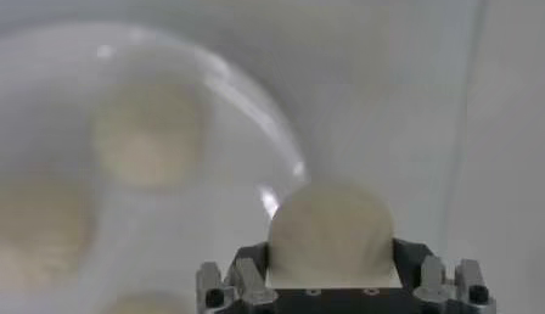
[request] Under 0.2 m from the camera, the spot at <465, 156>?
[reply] No
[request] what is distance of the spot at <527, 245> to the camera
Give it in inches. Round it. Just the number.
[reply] 13
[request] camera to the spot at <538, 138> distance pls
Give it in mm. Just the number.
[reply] 358
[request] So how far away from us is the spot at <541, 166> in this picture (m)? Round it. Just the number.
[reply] 0.35
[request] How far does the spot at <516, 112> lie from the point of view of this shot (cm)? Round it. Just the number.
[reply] 37
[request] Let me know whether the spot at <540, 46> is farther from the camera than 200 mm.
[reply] Yes
